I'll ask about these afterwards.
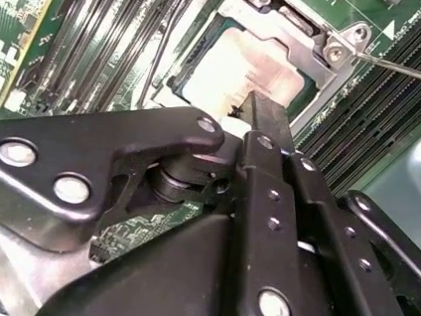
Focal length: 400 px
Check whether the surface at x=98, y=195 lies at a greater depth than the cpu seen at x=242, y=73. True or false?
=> false
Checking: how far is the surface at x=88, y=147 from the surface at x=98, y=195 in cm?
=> 1.4 centimetres
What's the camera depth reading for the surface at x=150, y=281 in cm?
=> 6.6 centimetres
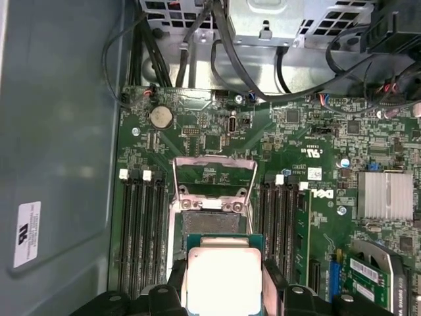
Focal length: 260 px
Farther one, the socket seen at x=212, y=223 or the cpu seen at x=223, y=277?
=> the socket
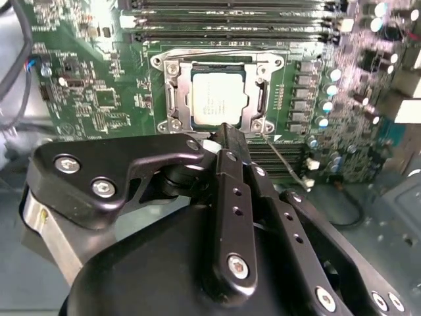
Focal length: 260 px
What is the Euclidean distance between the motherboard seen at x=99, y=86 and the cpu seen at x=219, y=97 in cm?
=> 9.8 centimetres
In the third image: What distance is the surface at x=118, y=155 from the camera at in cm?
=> 8.5 centimetres
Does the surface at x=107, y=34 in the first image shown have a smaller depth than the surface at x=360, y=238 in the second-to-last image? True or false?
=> true
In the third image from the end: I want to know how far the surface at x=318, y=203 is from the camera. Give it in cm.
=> 10.2 centimetres
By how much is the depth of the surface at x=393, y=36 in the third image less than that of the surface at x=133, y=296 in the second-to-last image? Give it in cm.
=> 5.1 centimetres
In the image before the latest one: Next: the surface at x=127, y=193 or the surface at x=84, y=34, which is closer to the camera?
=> the surface at x=84, y=34
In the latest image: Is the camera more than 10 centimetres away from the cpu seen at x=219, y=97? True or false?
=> true
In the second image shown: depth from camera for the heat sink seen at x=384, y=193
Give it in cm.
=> 23.2 centimetres
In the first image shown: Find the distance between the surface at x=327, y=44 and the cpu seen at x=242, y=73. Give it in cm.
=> 3.8 centimetres
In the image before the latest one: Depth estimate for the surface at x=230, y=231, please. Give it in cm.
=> 23.7 centimetres
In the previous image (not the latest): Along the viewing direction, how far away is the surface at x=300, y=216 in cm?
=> 22.5 centimetres
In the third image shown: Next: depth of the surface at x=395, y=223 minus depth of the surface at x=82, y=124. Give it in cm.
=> -3.1 centimetres
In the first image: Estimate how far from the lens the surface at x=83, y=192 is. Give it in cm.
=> 7.1 centimetres
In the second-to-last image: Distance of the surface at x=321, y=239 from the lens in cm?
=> 24.0 centimetres
